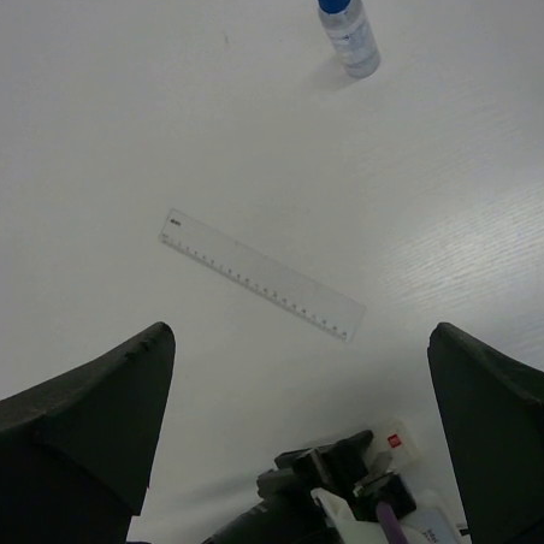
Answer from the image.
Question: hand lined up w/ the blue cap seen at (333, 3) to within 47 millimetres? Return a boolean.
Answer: true

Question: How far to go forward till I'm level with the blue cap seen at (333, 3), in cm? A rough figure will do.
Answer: 25 centimetres

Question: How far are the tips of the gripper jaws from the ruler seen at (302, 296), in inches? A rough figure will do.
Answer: 10 inches

